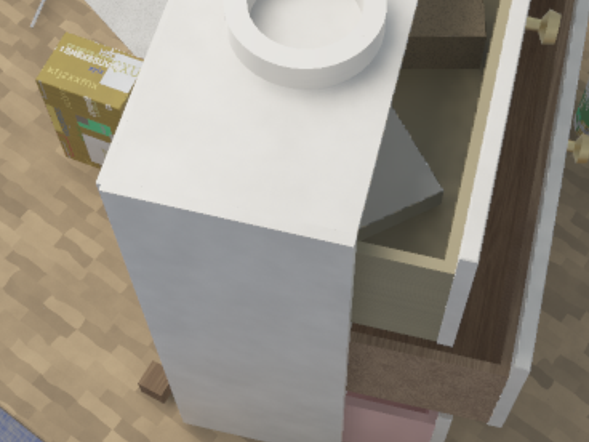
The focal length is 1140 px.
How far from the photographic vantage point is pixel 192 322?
87.9 centimetres

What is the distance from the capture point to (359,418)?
1.051 m

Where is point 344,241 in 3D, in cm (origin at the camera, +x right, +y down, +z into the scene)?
(3.0, 1.2, 68.6)

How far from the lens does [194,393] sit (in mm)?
1051

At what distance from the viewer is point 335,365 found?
2.912 feet

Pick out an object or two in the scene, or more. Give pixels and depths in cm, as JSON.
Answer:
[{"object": "cube", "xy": [156, 383], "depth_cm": 114.7}, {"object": "box", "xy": [87, 95], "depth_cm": 113.9}]

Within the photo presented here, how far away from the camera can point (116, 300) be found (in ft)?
3.987

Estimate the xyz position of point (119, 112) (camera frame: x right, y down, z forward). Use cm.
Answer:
(-17.2, -10.7, 113.8)

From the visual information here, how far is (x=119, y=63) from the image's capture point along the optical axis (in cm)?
115.5

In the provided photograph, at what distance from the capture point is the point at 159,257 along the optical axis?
0.777 m

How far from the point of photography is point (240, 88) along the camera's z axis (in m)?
0.734
